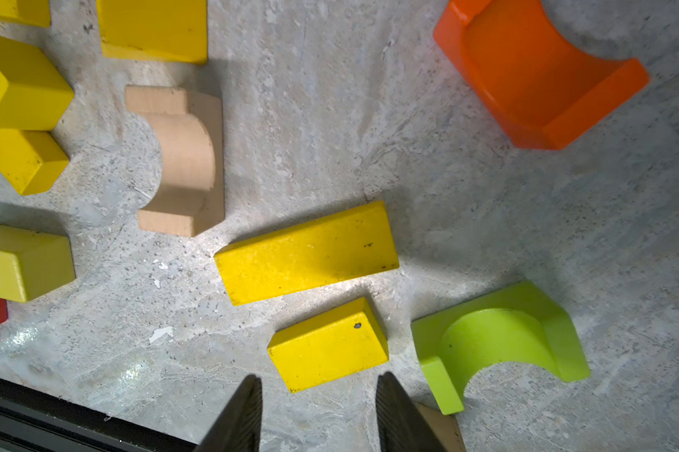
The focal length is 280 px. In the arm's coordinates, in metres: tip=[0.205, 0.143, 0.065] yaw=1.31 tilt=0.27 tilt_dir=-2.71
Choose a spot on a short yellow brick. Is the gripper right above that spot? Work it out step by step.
Short yellow brick: at (327, 344)
Going straight down, the gripper lands at: (332, 294)
Error right in the picture ≈ -0.001 m
Error up in the picture ≈ -0.021 m
Picture right, in the arm's axes = (cos(yaw), sin(yaw)) = (cos(1.31), sin(1.31)) = (0.258, 0.966)
Picture up, in the arm's axes = (-sin(yaw), cos(yaw)) = (-0.966, 0.258)
Move = error right · picture right + error up · picture up = -0.001 · (0.258, 0.966) + (-0.021) · (-0.966, 0.258) = (0.020, -0.006) m
New position = tip + move = (0.205, 0.143) + (0.020, -0.006) = (0.225, 0.137) m
Distance to move = √(0.020² + (-0.006)²) = 0.021 m
Lined up (within 0.02 m)? 0.021 ≥ 0.02, so no
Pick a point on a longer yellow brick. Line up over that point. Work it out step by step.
Longer yellow brick: at (306, 252)
Going straight down, the gripper lands at: (332, 294)
Error right in the picture ≈ -0.012 m
Error up in the picture ≈ 0.028 m
Picture right, in the arm's axes = (cos(yaw), sin(yaw)) = (cos(1.31), sin(1.31)) = (0.258, 0.966)
Picture up, in the arm's axes = (-sin(yaw), cos(yaw)) = (-0.966, 0.258)
Move = error right · picture right + error up · picture up = -0.012 · (0.258, 0.966) + 0.028 · (-0.966, 0.258) = (-0.030, -0.004) m
New position = tip + move = (0.205, 0.143) + (-0.030, -0.004) = (0.175, 0.139) m
Distance to move = √((-0.030)² + (-0.004)²) = 0.030 m
Already lined up (within 0.02 m)? 0.030 ≥ 0.02, so no
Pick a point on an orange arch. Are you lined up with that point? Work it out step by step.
Orange arch: at (532, 70)
Going straight down, the gripper lands at: (332, 294)
Error right in the picture ≈ 0.074 m
Error up in the picture ≈ 0.100 m
Picture right, in the arm's axes = (cos(yaw), sin(yaw)) = (cos(1.31), sin(1.31)) = (0.258, 0.966)
Picture up, in the arm's axes = (-sin(yaw), cos(yaw)) = (-0.966, 0.258)
Move = error right · picture right + error up · picture up = 0.074 · (0.258, 0.966) + 0.100 · (-0.966, 0.258) = (-0.078, 0.097) m
New position = tip + move = (0.205, 0.143) + (-0.078, 0.097) = (0.127, 0.240) m
Distance to move = √((-0.078)² + 0.097²) = 0.124 m
Lined up (within 0.02 m)? 0.124 ≥ 0.02, so no
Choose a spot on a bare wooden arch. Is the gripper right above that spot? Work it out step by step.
Bare wooden arch: at (183, 160)
Going straight down, the gripper lands at: (332, 294)
Error right in the picture ≈ -0.072 m
Error up in the picture ≈ 0.069 m
Picture right, in the arm's axes = (cos(yaw), sin(yaw)) = (cos(1.31), sin(1.31)) = (0.258, 0.966)
Picture up, in the arm's axes = (-sin(yaw), cos(yaw)) = (-0.966, 0.258)
Move = error right · picture right + error up · picture up = -0.072 · (0.258, 0.966) + 0.069 · (-0.966, 0.258) = (-0.085, -0.052) m
New position = tip + move = (0.205, 0.143) + (-0.085, -0.052) = (0.120, 0.091) m
Distance to move = √((-0.085)² + (-0.052)²) = 0.100 m
Lined up (within 0.02 m)? 0.100 ≥ 0.02, so no
